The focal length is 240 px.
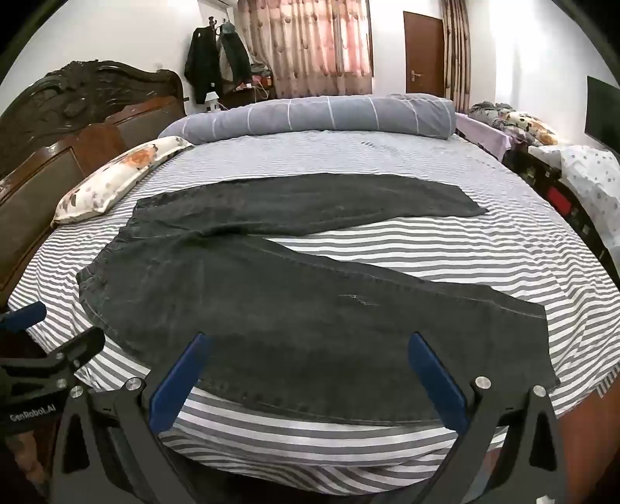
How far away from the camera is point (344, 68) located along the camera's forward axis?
246.5cm

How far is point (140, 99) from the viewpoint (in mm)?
1014

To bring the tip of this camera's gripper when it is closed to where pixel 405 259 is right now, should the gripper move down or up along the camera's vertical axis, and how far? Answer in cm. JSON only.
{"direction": "up", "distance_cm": 4.0}

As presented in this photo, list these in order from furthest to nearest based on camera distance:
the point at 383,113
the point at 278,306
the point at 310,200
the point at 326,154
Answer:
the point at 383,113, the point at 326,154, the point at 310,200, the point at 278,306

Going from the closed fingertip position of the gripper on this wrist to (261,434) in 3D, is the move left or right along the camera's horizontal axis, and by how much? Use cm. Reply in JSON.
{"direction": "left", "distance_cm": 4.8}

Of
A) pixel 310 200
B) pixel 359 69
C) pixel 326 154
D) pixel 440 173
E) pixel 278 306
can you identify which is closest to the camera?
pixel 278 306

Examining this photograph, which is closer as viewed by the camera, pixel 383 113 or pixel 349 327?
pixel 349 327

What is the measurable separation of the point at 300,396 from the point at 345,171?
517 mm

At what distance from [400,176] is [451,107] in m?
0.761

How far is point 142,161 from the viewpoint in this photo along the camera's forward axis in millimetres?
688

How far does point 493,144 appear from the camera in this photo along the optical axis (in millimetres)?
1402

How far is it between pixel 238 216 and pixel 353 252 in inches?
8.99

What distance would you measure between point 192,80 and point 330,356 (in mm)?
2539

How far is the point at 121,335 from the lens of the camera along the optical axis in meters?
0.250

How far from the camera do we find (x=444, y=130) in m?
0.890

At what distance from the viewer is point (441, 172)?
0.570 meters

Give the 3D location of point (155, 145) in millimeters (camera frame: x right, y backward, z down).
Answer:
(-652, -770, -494)

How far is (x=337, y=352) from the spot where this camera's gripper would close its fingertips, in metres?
0.130

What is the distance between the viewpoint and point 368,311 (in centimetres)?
27.1

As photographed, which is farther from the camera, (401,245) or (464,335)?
(401,245)

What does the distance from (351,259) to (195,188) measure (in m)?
0.446

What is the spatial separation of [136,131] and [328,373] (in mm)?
1631

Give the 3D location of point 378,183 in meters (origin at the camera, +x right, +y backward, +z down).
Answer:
(0.156, -0.500, -0.176)

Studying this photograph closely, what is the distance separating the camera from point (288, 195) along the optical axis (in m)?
0.483

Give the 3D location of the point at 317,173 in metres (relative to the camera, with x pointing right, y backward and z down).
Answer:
(0.023, -0.552, -0.213)

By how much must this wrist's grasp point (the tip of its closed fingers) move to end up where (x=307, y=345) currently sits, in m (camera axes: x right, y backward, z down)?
(-0.002, -0.120, 0.054)

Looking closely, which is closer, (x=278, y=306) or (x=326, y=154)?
(x=278, y=306)
